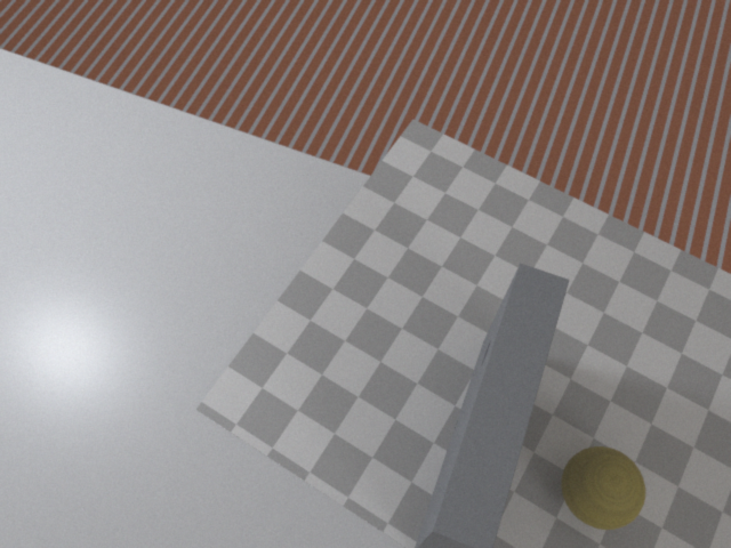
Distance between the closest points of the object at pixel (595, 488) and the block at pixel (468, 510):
1.9 inches
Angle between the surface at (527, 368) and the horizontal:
0 degrees
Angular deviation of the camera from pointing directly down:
27 degrees
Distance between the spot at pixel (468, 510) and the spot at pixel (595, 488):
5.1 inches
